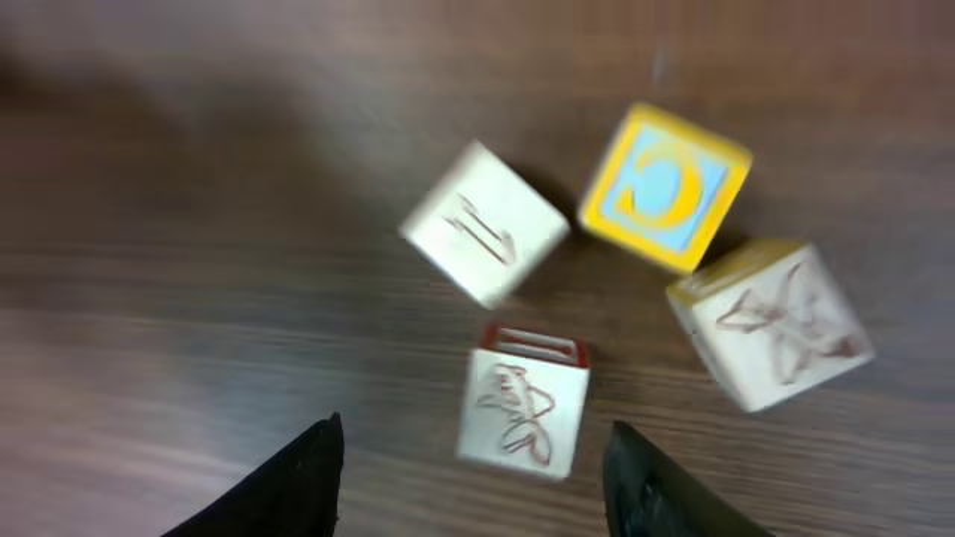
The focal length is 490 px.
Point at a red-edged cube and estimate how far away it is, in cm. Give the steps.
Location: (521, 403)
Edges: (466, 392), (581, 412)
Size in the image = √((581 - 466)² + (412 - 392)²) = 117 px
Real size ≈ 2.9 cm
Depth = focal length × real size / size in the image = 490 × 2.9 / 117 = 12.1 cm
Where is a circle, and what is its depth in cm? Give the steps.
Location: (664, 187)
Edges: (632, 251), (695, 126)
Size in the image = √((695 - 632)² + (251 - 126)²) = 140 px
Real size ≈ 3.2 cm
Depth = focal length × real size / size in the image = 490 × 3.2 / 140 = 11.2 cm
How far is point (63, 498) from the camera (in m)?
0.190
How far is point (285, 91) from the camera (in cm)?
15.8
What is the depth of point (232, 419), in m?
0.174
